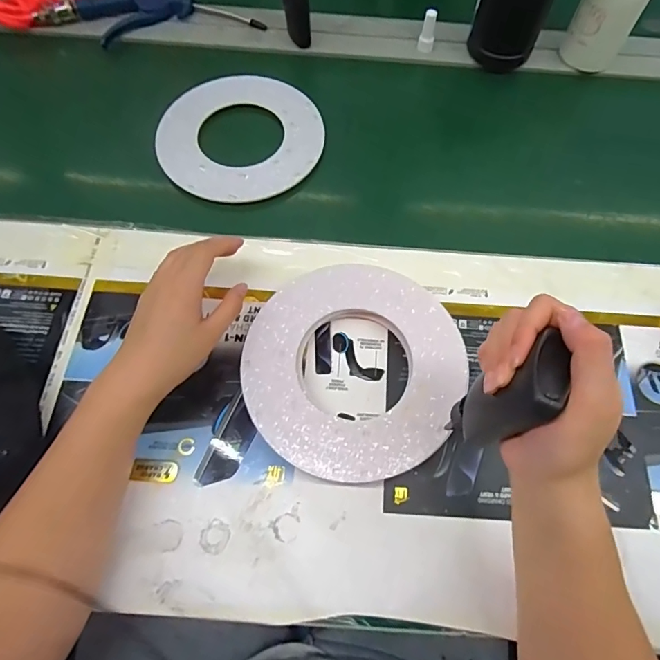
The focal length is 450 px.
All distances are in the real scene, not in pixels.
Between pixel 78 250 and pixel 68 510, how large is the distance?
0.26m

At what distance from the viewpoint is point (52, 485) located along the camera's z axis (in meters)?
0.34

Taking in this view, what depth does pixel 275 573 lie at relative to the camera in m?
0.37

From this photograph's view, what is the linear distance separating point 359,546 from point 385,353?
0.17 m

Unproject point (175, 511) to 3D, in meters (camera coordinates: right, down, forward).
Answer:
(-0.127, 0.149, 0.391)

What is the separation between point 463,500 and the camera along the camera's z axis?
388 millimetres

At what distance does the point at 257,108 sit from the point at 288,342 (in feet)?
1.05

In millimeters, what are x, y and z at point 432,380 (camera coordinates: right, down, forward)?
(90, 43, 390)

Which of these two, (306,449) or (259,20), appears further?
(259,20)

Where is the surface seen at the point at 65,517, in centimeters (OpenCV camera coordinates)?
(-19.1, 13.5, 34.7)

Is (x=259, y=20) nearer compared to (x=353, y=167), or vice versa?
(x=259, y=20)

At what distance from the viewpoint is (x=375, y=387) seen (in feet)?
1.39

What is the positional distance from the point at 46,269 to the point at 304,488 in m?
0.35

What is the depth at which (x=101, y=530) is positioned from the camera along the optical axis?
0.37 meters

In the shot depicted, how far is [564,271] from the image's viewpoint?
46.9 centimetres

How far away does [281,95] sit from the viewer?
0.55 m

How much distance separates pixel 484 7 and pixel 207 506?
63.7cm

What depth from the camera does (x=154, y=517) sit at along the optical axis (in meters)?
0.39

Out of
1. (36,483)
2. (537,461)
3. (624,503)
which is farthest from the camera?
(624,503)

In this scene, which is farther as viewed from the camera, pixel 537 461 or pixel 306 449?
pixel 306 449

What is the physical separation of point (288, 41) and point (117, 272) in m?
0.39

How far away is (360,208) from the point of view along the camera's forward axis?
1.04m

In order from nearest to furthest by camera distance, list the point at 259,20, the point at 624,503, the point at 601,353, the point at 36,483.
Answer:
1. the point at 601,353
2. the point at 36,483
3. the point at 624,503
4. the point at 259,20
